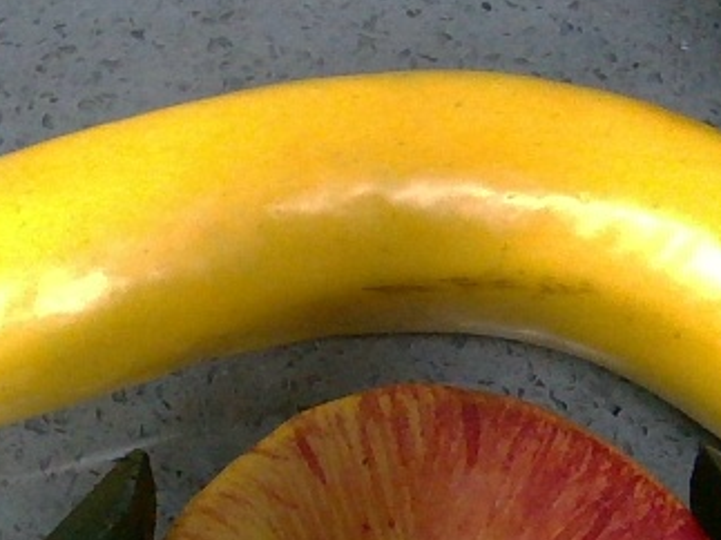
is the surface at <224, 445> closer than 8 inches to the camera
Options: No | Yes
Yes

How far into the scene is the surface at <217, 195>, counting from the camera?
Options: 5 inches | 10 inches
5 inches

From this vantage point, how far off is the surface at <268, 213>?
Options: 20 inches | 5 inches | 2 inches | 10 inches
5 inches

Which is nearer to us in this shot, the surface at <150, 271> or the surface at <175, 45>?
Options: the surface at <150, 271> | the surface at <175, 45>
the surface at <150, 271>

